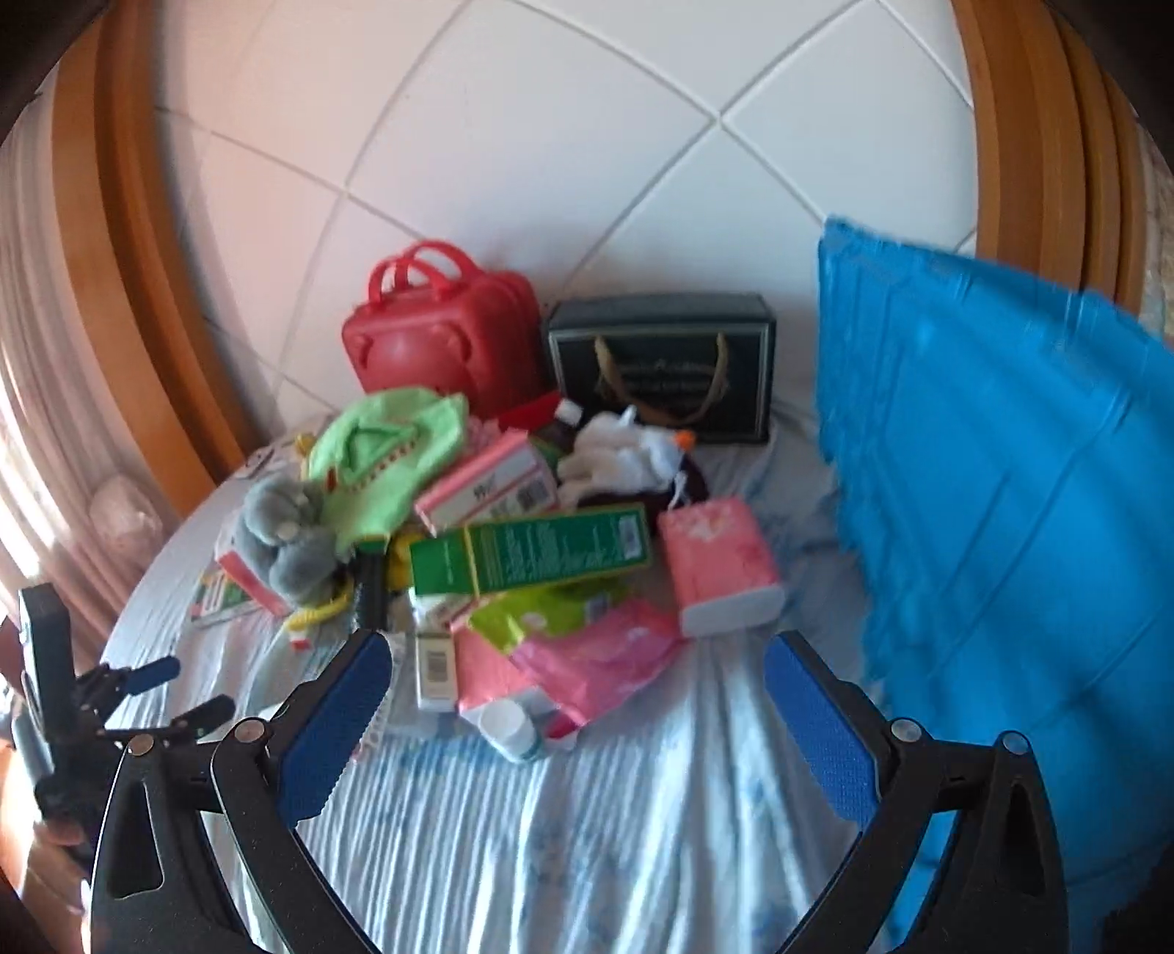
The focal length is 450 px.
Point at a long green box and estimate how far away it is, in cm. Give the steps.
Position in the image: (529, 551)
Edges: (521, 517), (532, 586)
Apparent span = sqrt((532 - 521)^2 + (586 - 517)^2) = 70 px
Physical span ≈ 4.9 cm
Depth = focal length * physical span / apparent span = 450 * 4.9 / 70 = 31.5 cm
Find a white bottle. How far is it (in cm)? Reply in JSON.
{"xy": [511, 727], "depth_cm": 27.5}
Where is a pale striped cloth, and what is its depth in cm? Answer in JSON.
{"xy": [588, 845], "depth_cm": 24.7}
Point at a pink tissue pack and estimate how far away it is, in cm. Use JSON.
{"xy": [720, 566], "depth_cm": 35.1}
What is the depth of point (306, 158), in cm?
49.8
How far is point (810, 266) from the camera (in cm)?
56.4
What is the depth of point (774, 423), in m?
0.570
